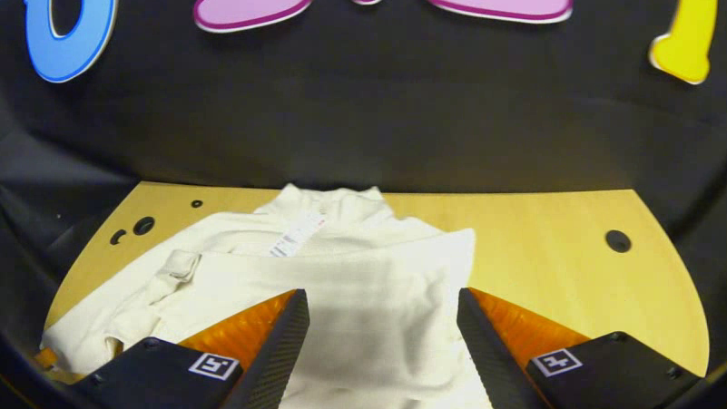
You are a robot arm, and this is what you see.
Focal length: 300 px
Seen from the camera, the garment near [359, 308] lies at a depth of 319 millimetres.
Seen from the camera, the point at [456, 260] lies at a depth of 336 millimetres.
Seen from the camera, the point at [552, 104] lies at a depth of 285 millimetres.
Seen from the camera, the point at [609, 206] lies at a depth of 405 millimetres.
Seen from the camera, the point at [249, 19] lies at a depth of 205 millimetres.
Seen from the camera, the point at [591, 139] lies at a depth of 325 millimetres.
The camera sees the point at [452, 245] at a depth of 348 millimetres.
